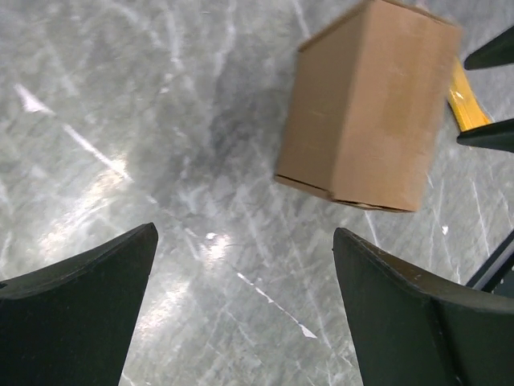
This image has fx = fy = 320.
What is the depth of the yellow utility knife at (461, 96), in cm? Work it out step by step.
Real span: about 2.4 cm
Edge pixels: (450, 103), (472, 91)
Apparent span = sqrt((472 - 450)^2 + (103 - 91)^2) = 25 px
Depth = focal length * real span / apparent span = 320 * 2.4 / 25 = 30.7 cm
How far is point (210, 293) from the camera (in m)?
0.274
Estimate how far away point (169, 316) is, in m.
0.269
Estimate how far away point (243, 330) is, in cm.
28.8
